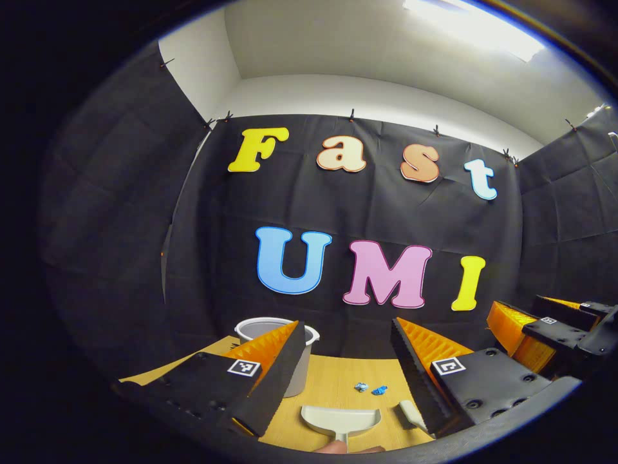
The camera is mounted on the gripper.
Distance of the spot at pixel <259, 235> from the lens? In cm, please.
82.3 centimeters
Distance of the spot at pixel <393, 137> from the lens? In cm, please.
79.4 centimeters
Distance of the spot at pixel <232, 145> from the lens? In cm, please.
95.5 centimeters
Distance of the spot at pixel <356, 292> from the lens? In cm, please.
71.6 centimeters
Distance of the spot at pixel <317, 387> from the lens? In cm, please.
47.3 centimeters
Distance of the spot at pixel <424, 174> from the lens? In cm, please.
75.3 centimeters
Can you tell how far the spot at pixel <234, 360> is from the camera? In cm, please.
7.2 centimeters
How far is it from the spot at pixel <356, 292> over to the spot at pixel <424, 174>? In cm, please.
62.9 centimeters
